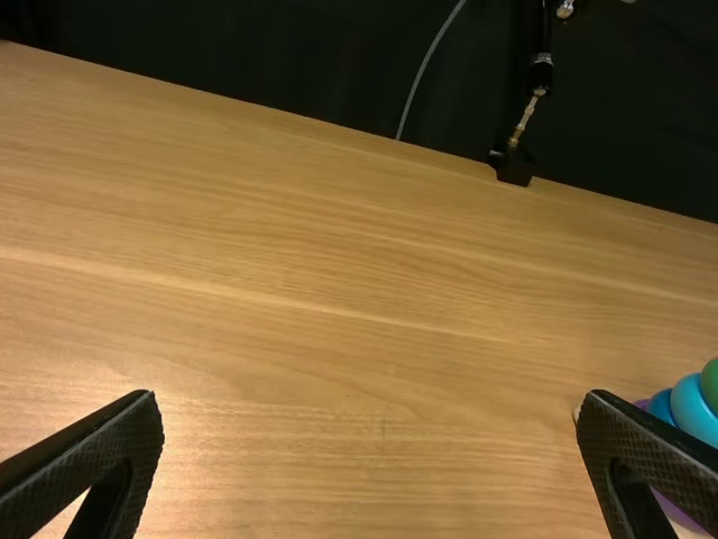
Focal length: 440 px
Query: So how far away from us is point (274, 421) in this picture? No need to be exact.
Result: 238 mm.
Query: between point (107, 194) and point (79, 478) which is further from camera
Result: Point (107, 194).
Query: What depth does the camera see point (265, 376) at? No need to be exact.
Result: 259 mm.
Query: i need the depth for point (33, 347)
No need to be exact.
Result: 234 mm.
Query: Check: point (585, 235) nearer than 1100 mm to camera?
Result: Yep.
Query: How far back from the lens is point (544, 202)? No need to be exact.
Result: 574 mm.
